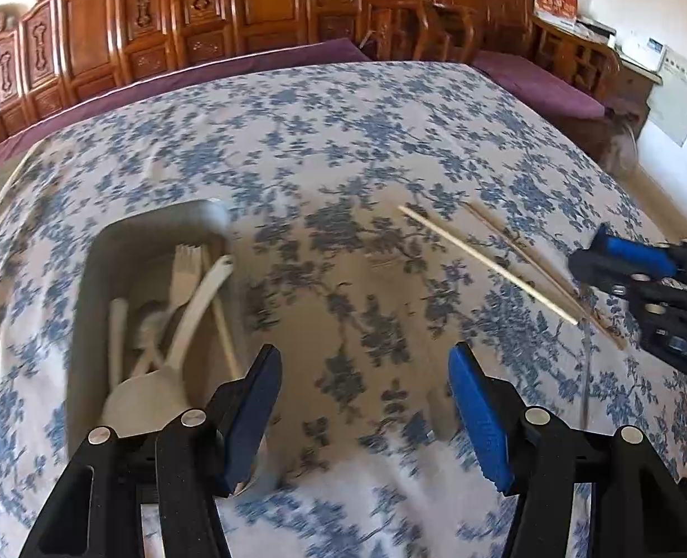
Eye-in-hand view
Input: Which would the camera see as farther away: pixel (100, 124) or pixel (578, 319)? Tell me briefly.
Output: Checking pixel (100, 124) against pixel (578, 319), the farther from the camera turns out to be pixel (100, 124).
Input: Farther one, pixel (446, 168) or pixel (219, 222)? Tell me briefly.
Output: Of pixel (446, 168) and pixel (219, 222), the one sitting further away is pixel (446, 168).
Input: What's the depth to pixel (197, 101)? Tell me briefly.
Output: The distance between the lens and pixel (197, 101) is 488 millimetres.
